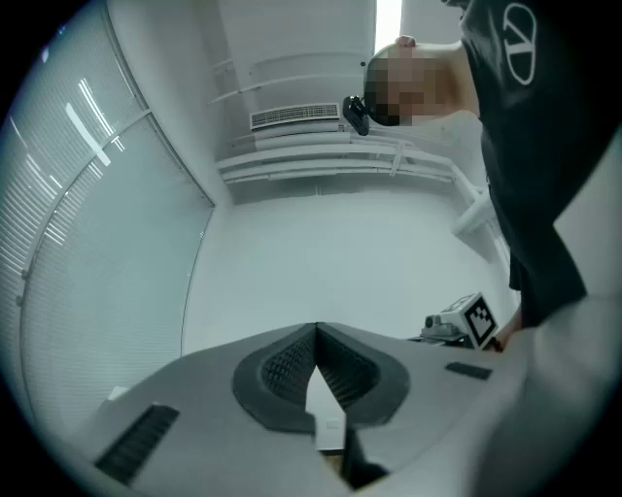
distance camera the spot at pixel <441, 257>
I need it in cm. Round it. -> Somewhere near 115 centimeters.
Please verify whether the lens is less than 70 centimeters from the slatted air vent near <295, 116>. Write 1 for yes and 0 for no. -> 0
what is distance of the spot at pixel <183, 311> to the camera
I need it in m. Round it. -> Estimated at 0.90 meters.
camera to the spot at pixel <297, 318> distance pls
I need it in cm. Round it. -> 106 centimeters or so.
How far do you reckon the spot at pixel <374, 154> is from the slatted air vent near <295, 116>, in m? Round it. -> Straight line: 1.02 meters.
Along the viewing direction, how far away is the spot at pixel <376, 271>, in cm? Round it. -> Depth: 118 centimeters.
